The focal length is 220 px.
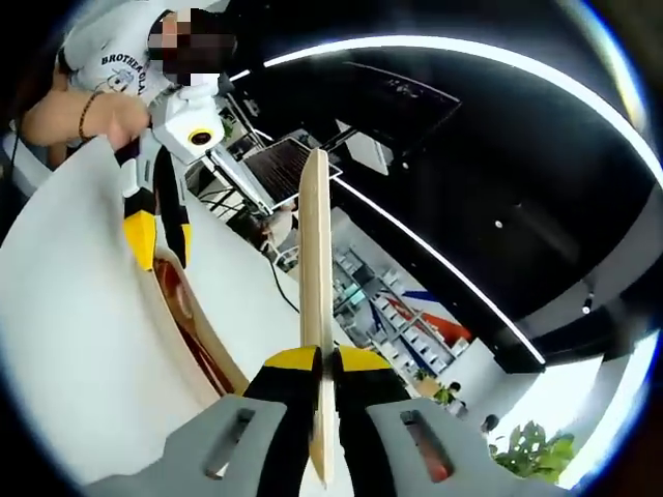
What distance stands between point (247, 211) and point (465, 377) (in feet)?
17.76

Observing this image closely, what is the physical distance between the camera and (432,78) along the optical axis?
5.633 ft

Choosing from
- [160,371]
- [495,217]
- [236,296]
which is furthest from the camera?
[495,217]

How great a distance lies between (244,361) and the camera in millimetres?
218

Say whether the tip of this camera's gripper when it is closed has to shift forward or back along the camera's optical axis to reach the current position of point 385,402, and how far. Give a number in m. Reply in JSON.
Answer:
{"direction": "back", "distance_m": 0.070}

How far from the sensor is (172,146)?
168 millimetres

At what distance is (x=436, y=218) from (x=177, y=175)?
392.3 centimetres

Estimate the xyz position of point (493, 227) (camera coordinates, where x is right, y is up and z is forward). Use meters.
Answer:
(2.313, 0.289, 2.416)

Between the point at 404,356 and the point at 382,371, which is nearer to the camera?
the point at 382,371

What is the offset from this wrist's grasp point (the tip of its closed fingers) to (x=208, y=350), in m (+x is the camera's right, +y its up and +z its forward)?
(-0.119, -0.037, 0.031)

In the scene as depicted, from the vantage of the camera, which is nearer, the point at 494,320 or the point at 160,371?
the point at 160,371

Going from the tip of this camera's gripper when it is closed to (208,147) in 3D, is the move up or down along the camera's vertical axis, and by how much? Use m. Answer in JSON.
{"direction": "up", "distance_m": 0.166}

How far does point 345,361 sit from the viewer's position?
88 mm

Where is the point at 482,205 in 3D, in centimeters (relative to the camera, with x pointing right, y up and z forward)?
(209.9, 57.9, 241.0)

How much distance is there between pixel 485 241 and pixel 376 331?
328.6cm

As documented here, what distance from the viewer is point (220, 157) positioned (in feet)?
1.30

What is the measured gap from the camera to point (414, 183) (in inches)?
133.67

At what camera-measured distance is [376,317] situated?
513.1 centimetres

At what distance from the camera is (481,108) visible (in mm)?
1516

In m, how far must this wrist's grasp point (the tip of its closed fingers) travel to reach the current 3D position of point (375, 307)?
5.48

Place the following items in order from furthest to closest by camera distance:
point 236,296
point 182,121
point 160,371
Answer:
point 236,296
point 182,121
point 160,371

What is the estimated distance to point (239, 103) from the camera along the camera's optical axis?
4400 millimetres

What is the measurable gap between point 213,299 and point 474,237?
11.844 feet

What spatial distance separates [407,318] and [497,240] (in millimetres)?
3130

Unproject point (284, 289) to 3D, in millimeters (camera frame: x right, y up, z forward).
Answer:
(-141, -132, 675)

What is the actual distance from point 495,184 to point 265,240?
2890 millimetres
